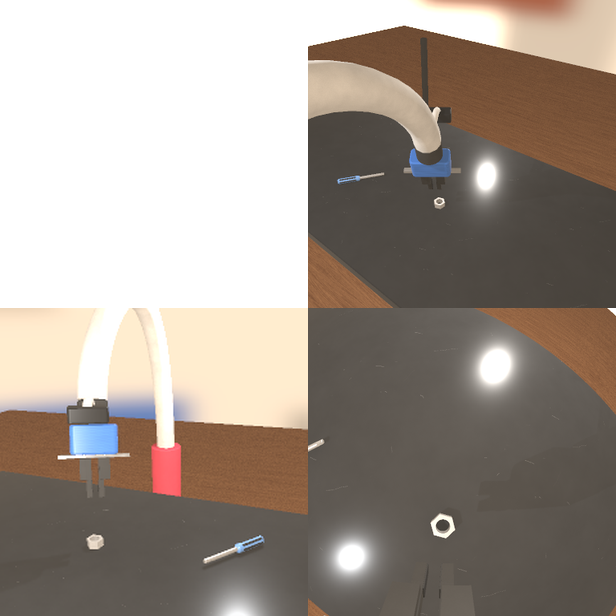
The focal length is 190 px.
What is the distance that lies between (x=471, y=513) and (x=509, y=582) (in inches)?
4.61

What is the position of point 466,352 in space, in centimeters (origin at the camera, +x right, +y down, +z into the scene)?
(0.9, -17.3, 26.4)

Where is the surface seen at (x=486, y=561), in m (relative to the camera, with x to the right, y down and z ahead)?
(0.033, 0.128, 0.220)

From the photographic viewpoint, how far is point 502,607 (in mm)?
211

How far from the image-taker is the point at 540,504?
241mm

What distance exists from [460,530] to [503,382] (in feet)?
0.710

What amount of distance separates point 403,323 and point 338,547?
0.377 metres

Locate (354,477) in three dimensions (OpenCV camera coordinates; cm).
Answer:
(-13.9, 1.8, 21.5)

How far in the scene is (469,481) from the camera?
0.233 meters

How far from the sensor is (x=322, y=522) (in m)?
0.198

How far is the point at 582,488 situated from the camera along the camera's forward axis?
10.02 inches

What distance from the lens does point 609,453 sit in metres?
0.274

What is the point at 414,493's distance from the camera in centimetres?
22.2

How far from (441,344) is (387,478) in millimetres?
222

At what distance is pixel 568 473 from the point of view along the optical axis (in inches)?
10.01

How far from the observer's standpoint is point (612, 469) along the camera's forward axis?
10.64 inches
